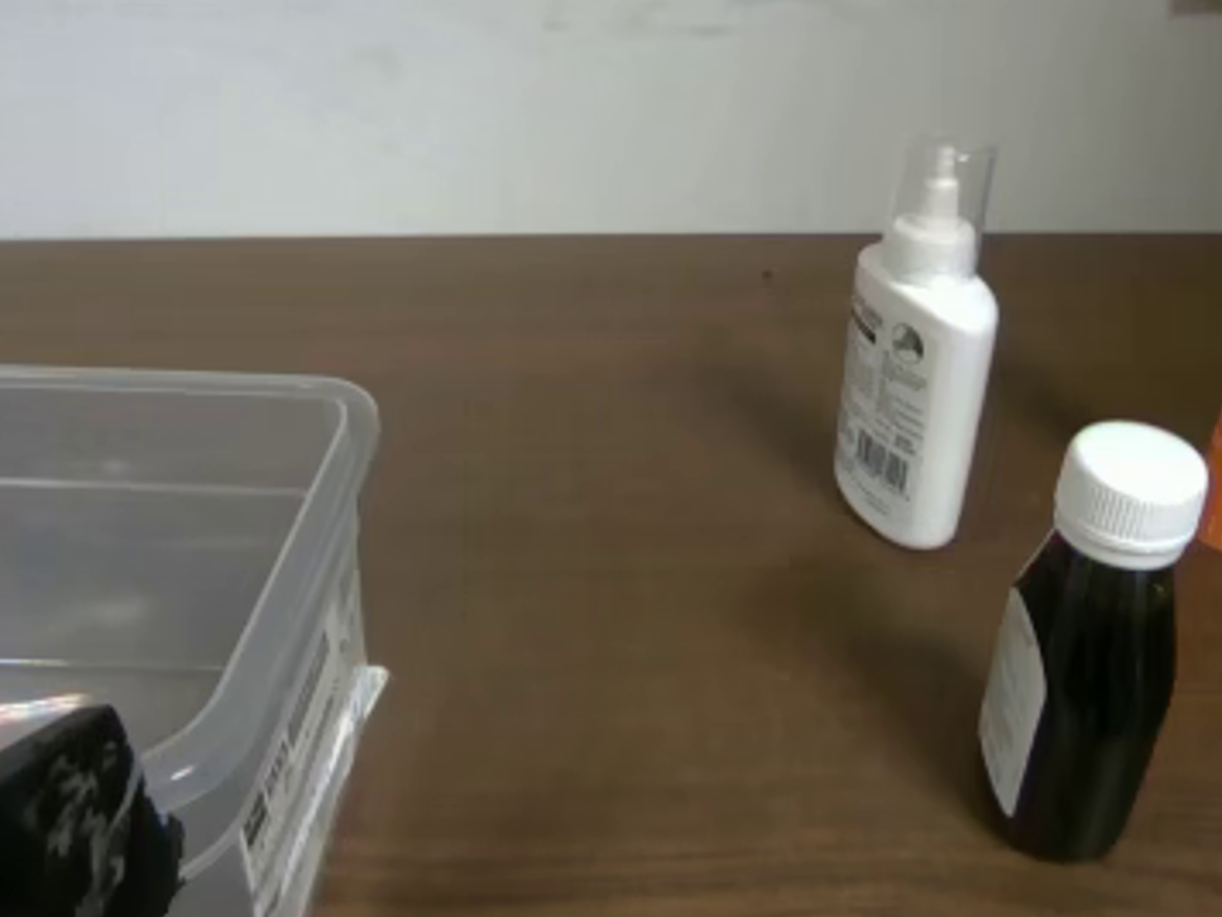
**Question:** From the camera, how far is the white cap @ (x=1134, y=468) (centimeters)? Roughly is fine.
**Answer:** Approx. 24 centimeters

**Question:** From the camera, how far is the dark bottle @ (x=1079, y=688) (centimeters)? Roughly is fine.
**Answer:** Approx. 26 centimeters

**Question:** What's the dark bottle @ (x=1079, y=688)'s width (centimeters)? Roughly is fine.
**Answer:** Approx. 4 centimeters

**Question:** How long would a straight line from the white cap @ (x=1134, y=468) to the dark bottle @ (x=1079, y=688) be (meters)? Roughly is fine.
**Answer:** Approx. 0.05 meters

